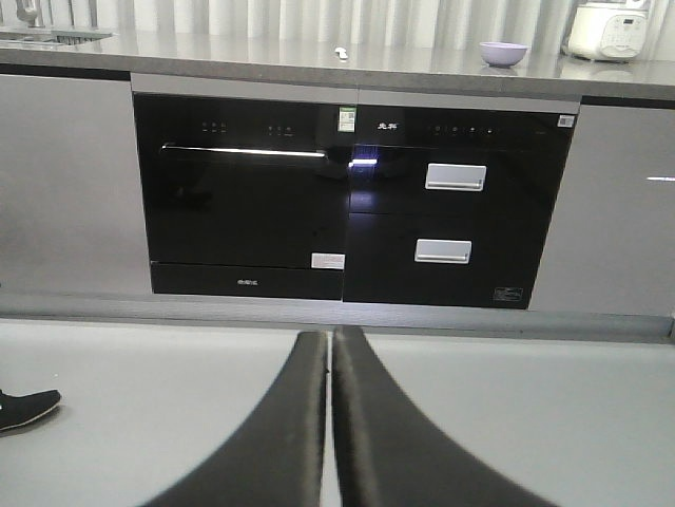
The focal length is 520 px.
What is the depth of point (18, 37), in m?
1.636
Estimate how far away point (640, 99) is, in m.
1.379
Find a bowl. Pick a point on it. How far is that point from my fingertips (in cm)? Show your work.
Where the fingertips would meet: at (324, 362), depth ≈ 12.0 cm
Bowl: at (498, 53), depth ≈ 145.6 cm
Ahead = object depth − fingertip depth = 145.6 − 12.0 = 133.6 cm
Right of the fingertips ≈ 48.4 cm
Down from the fingertips ≈ -52.7 cm
Distance = √(ahead² + right² + down²) = √(133.6² + 48.4² + (-52.7)²) = 151.6 cm
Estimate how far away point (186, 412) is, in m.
1.340
